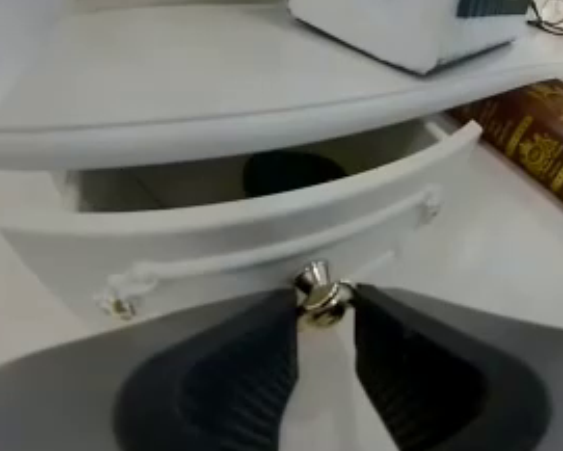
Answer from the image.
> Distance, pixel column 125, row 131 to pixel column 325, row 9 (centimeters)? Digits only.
10.1
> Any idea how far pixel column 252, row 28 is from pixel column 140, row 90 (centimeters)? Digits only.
7.5
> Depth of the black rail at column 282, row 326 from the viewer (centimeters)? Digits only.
not found
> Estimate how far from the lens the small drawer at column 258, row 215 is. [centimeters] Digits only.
8.9
